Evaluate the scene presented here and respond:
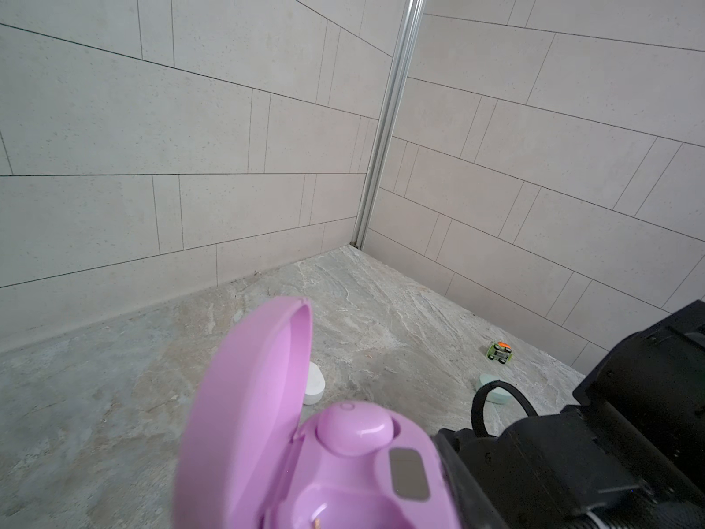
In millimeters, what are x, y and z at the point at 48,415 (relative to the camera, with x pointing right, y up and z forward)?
(-314, -146, 314)

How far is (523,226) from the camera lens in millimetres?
682

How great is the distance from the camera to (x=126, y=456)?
11.66 inches

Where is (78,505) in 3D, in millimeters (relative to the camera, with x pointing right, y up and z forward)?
(-235, -193, 256)

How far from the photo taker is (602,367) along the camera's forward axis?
0.173 meters

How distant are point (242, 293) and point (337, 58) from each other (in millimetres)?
491

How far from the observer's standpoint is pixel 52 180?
0.375 meters

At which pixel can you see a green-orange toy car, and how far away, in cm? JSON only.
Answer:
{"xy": [500, 352], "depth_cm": 57.4}

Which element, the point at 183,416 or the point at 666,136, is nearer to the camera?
the point at 183,416

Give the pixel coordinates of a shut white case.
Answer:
(313, 385)

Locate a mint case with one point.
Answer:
(495, 389)

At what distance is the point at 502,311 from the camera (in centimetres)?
75.4

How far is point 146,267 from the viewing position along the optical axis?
50.3 centimetres

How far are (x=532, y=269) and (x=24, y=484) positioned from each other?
0.854 meters

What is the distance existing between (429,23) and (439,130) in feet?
0.731

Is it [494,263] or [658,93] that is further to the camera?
[494,263]

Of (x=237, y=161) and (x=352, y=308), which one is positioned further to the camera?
(x=352, y=308)

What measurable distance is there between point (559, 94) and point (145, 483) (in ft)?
2.822

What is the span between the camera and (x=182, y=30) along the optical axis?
415mm

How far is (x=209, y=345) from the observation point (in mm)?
454
